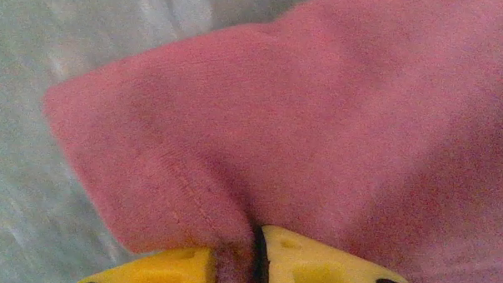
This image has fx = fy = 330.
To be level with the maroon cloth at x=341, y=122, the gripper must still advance 0.6 cm.
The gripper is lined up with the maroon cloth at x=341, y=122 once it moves 2.6 cm right and 3.6 cm up.
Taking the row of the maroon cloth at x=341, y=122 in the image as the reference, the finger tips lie below it.
